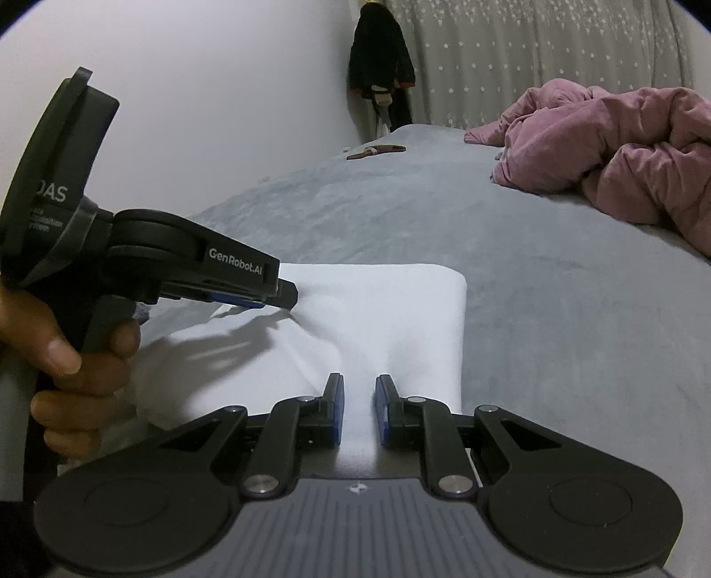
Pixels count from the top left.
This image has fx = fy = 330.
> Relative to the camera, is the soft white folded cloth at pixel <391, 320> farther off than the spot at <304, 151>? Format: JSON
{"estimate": false}
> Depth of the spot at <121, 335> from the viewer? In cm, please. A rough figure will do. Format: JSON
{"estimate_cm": 13}
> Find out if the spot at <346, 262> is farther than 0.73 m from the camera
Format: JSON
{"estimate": false}
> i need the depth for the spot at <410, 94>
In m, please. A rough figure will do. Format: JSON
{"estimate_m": 2.12}
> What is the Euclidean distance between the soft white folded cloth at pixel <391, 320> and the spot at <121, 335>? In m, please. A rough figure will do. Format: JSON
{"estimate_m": 0.14}
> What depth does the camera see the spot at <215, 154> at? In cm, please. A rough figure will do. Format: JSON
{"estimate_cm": 124}
